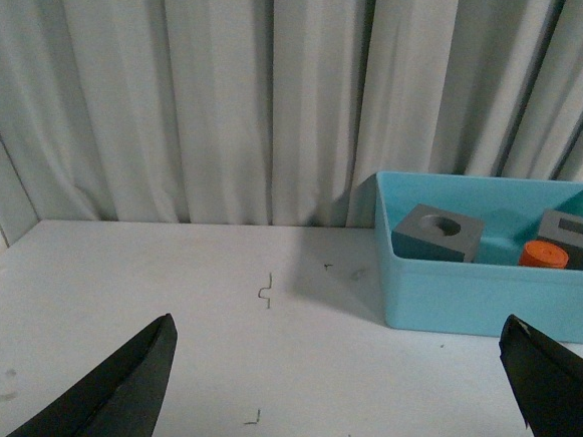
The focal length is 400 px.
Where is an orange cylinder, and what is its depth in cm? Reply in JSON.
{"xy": [544, 254], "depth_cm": 45.6}
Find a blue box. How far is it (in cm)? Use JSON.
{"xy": [475, 305], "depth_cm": 42.8}
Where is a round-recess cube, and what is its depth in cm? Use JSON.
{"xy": [436, 233], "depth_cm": 49.5}
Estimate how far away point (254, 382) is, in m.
0.40
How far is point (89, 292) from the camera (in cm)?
51.6
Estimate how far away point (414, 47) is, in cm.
49.1
